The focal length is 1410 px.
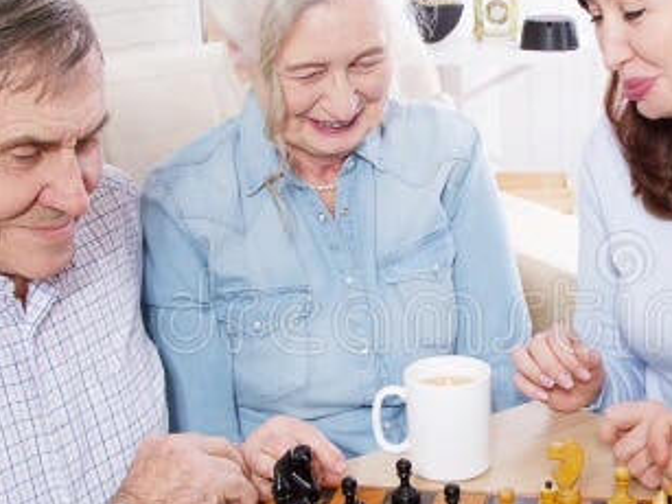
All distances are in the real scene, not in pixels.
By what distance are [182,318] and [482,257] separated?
1.51 ft

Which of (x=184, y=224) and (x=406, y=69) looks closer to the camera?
(x=184, y=224)

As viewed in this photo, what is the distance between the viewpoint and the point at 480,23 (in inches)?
147

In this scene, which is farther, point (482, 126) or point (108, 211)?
point (482, 126)

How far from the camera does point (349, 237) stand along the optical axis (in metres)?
2.07

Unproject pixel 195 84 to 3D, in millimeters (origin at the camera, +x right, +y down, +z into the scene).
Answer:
(-252, -305, 2630)

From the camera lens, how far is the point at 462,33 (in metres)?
3.66

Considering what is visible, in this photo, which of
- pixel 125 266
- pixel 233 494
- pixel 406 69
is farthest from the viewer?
pixel 406 69

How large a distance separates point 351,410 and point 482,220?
1.15ft

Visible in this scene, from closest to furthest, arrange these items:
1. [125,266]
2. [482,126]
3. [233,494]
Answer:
[233,494] < [125,266] < [482,126]

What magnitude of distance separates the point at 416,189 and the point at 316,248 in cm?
17

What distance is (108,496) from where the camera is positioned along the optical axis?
1735 millimetres

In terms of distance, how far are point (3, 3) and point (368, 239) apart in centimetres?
72

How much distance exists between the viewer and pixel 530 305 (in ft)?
8.54

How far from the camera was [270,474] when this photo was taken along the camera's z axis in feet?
5.20

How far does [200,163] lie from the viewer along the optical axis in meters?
2.06

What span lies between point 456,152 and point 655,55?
1.23 feet

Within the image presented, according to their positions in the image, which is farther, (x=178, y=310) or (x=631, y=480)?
(x=178, y=310)

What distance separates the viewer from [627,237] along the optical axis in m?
1.93

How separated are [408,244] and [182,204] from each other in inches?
13.0

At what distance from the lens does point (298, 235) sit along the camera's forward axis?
206 cm

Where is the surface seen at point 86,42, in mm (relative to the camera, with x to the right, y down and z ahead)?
(-268, -226, 1578)

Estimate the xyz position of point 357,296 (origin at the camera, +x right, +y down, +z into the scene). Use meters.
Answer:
(0.03, 0.07, 2.05)
